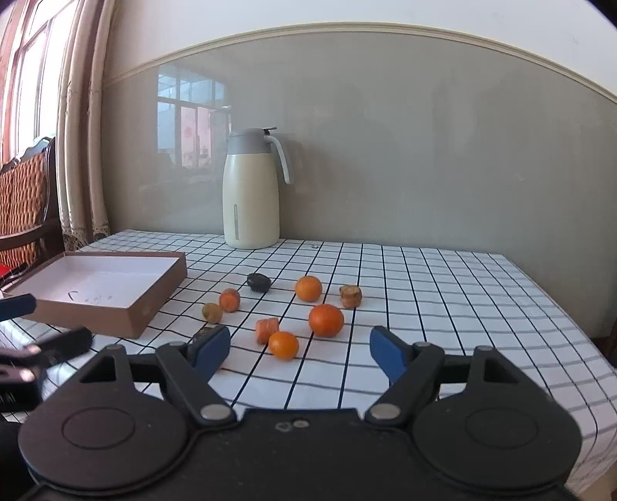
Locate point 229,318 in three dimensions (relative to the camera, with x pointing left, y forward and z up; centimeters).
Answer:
(9.8, 38.0, -7.5)

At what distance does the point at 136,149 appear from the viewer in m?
0.76

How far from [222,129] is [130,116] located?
37.3 cm

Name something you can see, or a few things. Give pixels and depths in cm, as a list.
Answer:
- jug (251, 193): 60.1 cm
- box (104, 285): 44.4 cm
- fruits (326, 320): 32.8 cm
- small orange (284, 346): 29.2 cm

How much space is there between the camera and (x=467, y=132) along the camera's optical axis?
550 millimetres

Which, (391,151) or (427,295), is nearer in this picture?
(427,295)

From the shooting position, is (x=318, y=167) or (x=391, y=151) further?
(x=318, y=167)

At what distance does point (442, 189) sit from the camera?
0.61 meters

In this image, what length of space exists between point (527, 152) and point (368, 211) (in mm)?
464

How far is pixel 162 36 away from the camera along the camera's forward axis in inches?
24.53

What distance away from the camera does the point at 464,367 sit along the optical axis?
0.261 ft

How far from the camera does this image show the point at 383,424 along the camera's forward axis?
2.09 inches

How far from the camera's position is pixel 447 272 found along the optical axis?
20.44 inches

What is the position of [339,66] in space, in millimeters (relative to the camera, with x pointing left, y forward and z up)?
(-90, 568, 469)

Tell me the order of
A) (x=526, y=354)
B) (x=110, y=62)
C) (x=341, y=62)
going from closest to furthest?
1. (x=526, y=354)
2. (x=341, y=62)
3. (x=110, y=62)

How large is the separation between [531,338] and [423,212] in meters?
0.41

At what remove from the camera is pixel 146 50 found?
64.8 centimetres

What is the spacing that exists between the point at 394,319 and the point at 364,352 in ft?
0.28
